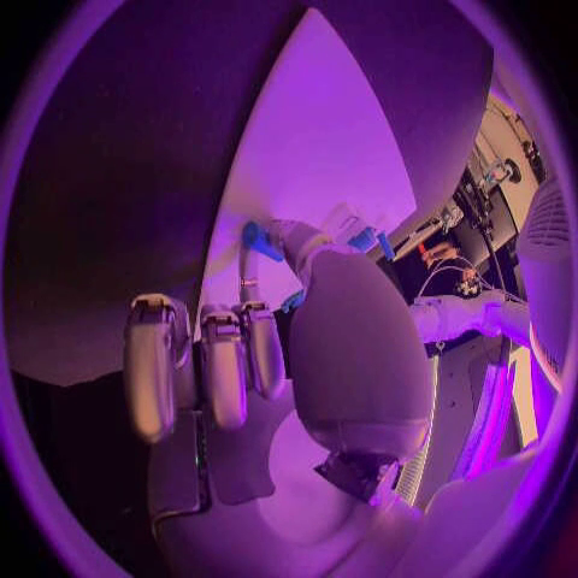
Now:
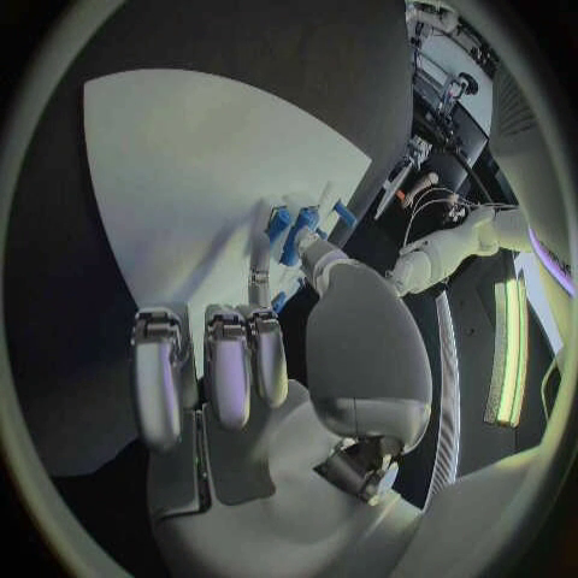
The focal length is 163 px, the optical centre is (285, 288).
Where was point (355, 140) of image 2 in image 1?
[414, 188]
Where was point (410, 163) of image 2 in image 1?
[438, 222]
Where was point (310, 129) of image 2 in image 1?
[395, 166]
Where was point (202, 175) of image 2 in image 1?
[328, 156]
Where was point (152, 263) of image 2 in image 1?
[252, 201]
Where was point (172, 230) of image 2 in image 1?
[284, 184]
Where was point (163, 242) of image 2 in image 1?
[272, 189]
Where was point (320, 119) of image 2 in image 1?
[404, 163]
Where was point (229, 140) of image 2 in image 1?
[355, 144]
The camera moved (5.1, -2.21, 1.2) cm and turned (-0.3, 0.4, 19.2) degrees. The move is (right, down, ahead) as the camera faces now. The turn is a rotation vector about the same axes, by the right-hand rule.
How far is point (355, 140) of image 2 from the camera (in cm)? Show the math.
Same point in image 1: (414, 188)
Lens distortion: too large to triangulate
Depth ≈ 17.6 cm
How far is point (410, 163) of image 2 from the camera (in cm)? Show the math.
Same point in image 1: (438, 222)
Lens distortion: too large to triangulate
Depth ≈ 106.3 cm
